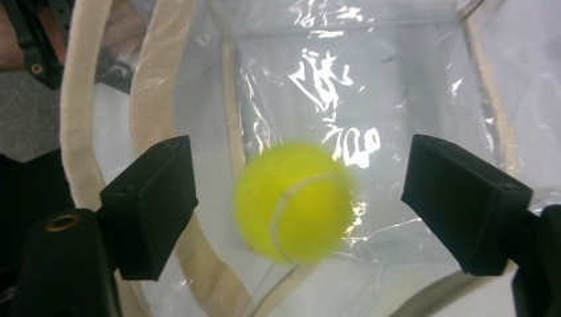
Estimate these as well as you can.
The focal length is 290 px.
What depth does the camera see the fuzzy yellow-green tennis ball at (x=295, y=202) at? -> The fuzzy yellow-green tennis ball at (x=295, y=202) lies at roughly 25 cm from the camera.
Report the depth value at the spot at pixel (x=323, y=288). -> Relative to the camera, the spot at pixel (x=323, y=288) sits at a depth of 25 cm.
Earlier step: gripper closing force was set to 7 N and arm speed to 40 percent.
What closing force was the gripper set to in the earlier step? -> 7 N
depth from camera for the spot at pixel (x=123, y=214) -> Looking through the camera, the spot at pixel (x=123, y=214) is about 7 cm away.
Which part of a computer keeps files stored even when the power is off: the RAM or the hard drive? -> The hard drive
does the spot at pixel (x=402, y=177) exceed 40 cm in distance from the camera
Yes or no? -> no
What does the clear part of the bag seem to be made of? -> It seems to be made of clear, shiny plastic.
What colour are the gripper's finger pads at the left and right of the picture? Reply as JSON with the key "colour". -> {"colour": "black"}
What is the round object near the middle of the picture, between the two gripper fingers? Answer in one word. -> Ball
